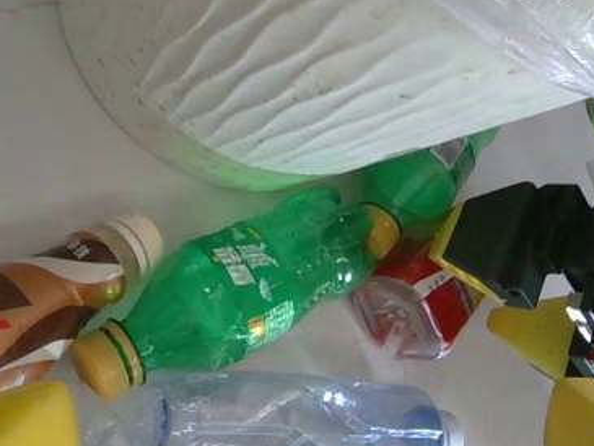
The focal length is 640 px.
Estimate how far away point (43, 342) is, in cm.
24.4
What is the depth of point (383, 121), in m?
0.25
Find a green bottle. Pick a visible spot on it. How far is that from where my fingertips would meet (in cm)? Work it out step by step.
Where the fingertips would meet: pixel (310, 413), depth ≈ 9.4 cm
Green bottle: pixel (243, 282), depth ≈ 29.1 cm
Ahead = object depth − fingertip depth = 29.1 − 9.4 = 19.7 cm
Right of the fingertips ≈ -2.7 cm
Down from the fingertips ≈ 1.4 cm
Total distance = √(ahead² + right² + down²) = √(19.7² + (-2.7)² + 1.4²) = 19.9 cm
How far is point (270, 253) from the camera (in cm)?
30.5
